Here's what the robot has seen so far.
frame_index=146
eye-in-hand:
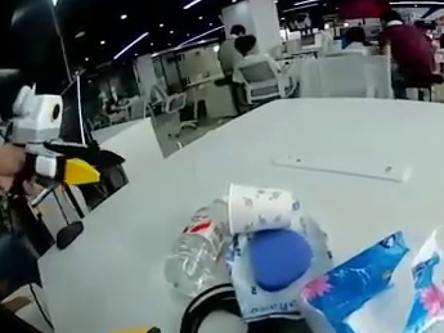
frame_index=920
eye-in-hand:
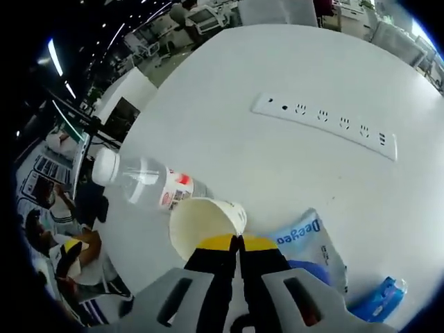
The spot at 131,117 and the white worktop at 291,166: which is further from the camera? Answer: the spot at 131,117
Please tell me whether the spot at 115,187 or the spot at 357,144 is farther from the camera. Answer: The spot at 115,187 is the more distant one.
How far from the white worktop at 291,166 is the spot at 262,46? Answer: approx 0.44 m
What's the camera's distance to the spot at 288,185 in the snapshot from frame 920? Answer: The camera is 0.21 m from the spot at 288,185 in the snapshot from frame 920.
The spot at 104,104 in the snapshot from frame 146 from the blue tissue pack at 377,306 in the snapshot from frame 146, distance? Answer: Best guess: 6.30 m.
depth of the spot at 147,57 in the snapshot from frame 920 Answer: Somewhere near 2.84 m.
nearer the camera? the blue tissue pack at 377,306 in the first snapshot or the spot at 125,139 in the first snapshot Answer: Looks like the blue tissue pack at 377,306 in the first snapshot.
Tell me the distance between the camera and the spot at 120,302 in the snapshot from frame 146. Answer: 0.37 m, roughly.
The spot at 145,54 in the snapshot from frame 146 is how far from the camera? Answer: About 5.92 m from the camera.
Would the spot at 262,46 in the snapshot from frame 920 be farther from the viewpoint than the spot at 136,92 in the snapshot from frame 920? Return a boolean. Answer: False
